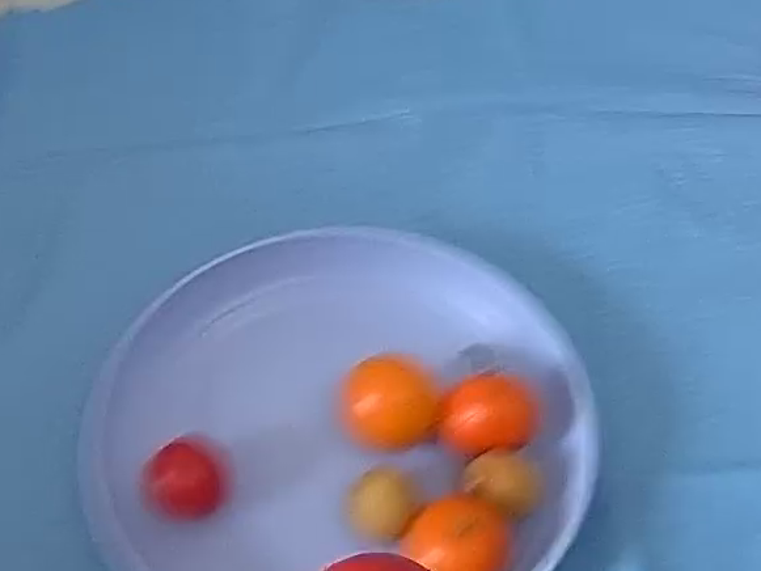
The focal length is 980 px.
Q: Because of the white plate at (212, 337), which side of the frame is the safe lane, right or left?
A: right
Q: Suppose the white plate at (212, 337) and a cup placed at the exact middle of the image trade positions. Which way does the white plate at (212, 337) travel, right or left?
A: right
Q: If the camera were level and pointing due south, would the small red tomato at (186, 477) be toward the west or east?
A: east
